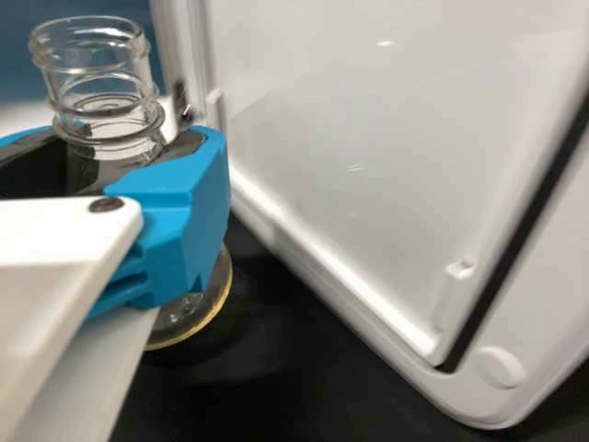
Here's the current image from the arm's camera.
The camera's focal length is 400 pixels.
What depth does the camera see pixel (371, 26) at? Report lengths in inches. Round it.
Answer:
6 in
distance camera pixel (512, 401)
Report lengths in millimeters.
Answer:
150 mm
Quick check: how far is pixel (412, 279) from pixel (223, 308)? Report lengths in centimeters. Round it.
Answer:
11 cm
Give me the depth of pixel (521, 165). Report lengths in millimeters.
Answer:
119 mm
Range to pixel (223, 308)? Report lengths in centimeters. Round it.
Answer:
24 cm
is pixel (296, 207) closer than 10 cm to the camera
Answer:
No
